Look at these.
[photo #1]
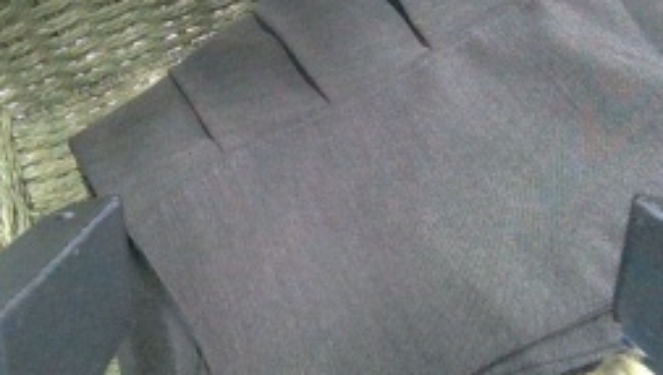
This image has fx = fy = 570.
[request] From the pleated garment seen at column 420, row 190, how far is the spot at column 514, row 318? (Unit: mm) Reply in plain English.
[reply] My estimate is 56mm.
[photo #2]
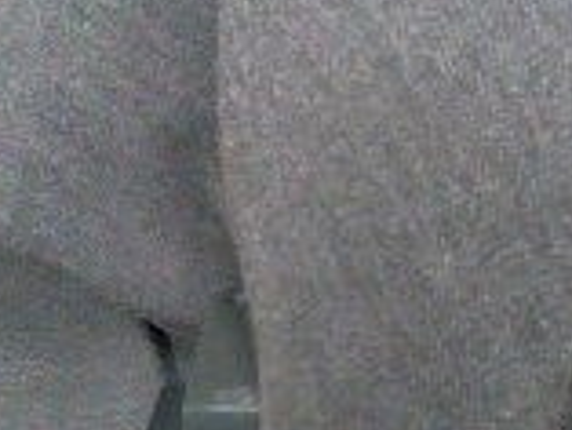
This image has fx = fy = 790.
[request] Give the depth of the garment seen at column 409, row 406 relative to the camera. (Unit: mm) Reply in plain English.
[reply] That's 78mm.
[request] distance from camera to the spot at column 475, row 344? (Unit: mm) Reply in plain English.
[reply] Depth: 77mm.
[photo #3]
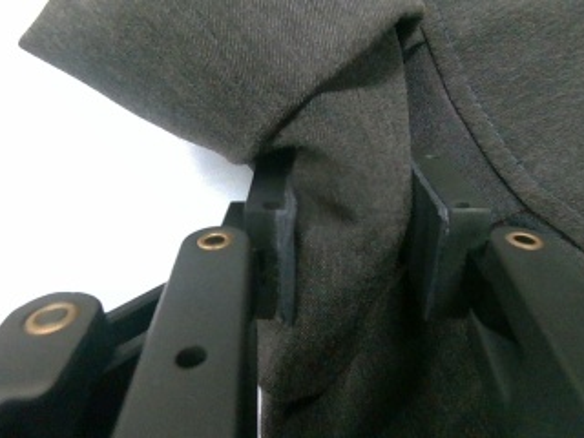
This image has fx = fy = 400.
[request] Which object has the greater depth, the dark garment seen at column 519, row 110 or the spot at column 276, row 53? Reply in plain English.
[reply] The dark garment seen at column 519, row 110, I'd say.
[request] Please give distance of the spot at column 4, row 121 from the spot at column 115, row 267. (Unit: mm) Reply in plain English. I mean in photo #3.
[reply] Close to 69mm.
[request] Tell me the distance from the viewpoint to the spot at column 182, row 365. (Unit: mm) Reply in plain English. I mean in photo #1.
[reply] Maybe 192mm.
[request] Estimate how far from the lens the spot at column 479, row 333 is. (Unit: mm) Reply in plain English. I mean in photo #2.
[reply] About 77mm.
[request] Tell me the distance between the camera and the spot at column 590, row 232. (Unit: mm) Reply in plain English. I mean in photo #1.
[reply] I'd estimate 160mm.
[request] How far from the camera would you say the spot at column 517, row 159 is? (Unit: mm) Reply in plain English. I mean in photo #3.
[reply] Estimated at 117mm.
